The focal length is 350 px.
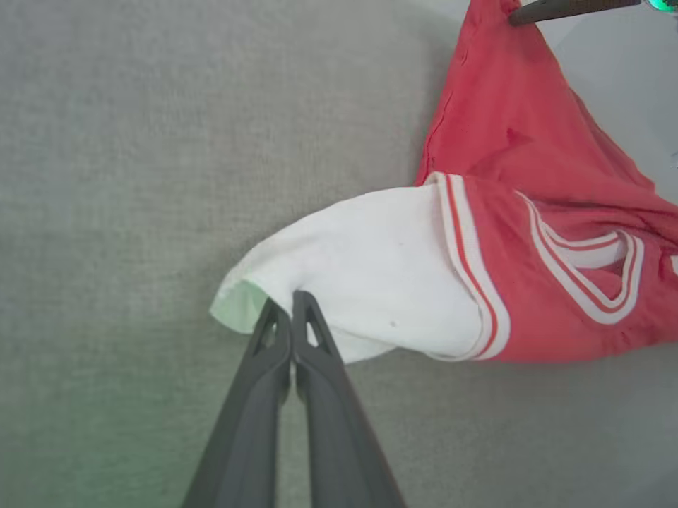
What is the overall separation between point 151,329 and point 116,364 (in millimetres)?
16

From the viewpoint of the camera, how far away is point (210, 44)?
181 millimetres

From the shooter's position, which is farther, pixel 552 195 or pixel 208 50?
pixel 552 195

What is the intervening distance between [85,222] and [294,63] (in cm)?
14.4

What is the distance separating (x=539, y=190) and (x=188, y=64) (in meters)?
0.24

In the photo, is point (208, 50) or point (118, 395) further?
point (208, 50)

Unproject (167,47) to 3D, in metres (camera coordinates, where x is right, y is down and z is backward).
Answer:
(-0.091, -0.110, -0.169)

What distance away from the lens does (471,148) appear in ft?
0.78

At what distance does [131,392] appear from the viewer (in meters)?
0.11

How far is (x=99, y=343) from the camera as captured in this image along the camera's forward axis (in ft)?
0.37

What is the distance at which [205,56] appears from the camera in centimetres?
17.6

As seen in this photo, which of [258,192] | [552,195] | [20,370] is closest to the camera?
[20,370]

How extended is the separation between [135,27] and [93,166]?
0.09 meters

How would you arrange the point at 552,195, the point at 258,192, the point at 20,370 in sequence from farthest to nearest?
1. the point at 552,195
2. the point at 258,192
3. the point at 20,370

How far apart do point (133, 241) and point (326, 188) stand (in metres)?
0.09

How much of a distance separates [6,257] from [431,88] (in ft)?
0.82

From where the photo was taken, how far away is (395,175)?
0.643 ft

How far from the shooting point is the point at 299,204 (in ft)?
0.54

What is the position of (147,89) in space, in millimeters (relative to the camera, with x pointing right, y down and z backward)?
(-93, -81, -155)

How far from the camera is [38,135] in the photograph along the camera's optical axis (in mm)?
127

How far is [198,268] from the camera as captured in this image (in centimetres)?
13.6

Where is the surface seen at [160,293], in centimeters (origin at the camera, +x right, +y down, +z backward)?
(-6.9, 1.6, -12.7)
